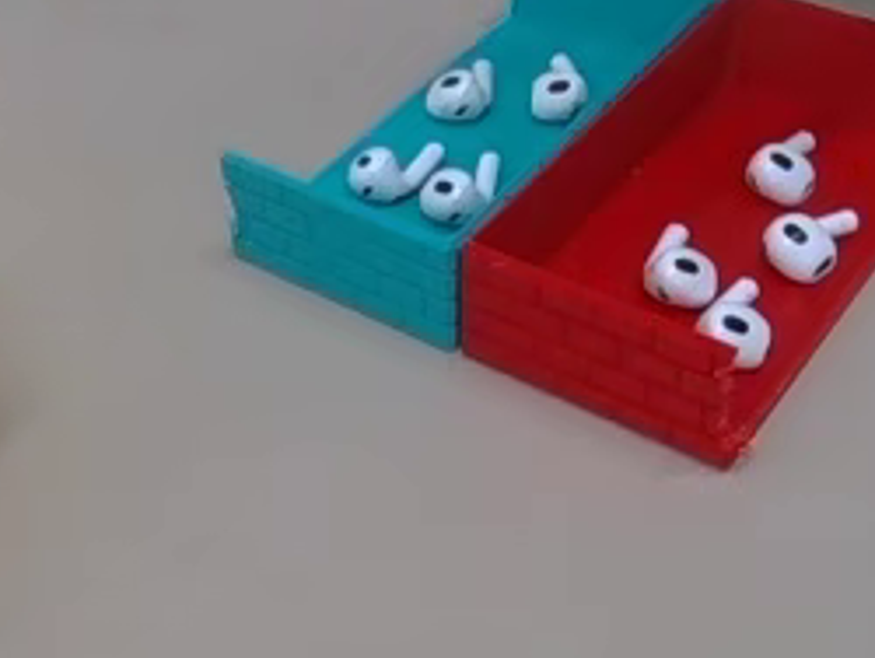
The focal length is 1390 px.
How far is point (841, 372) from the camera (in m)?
0.30
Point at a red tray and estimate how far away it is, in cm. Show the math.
Location: (771, 68)
Edge pixels: (603, 114), (852, 295)
Span in pixels = sqrt((852 - 603)^2 + (295 - 114)^2) = 308 px
Real span ≈ 7.6 cm
Depth = focal length * real span / span in pixels = 1390 * 7.6 / 308 = 34.3 cm
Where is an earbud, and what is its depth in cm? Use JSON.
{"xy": [803, 243], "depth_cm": 31.7}
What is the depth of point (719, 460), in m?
0.28
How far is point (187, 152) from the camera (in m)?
0.37
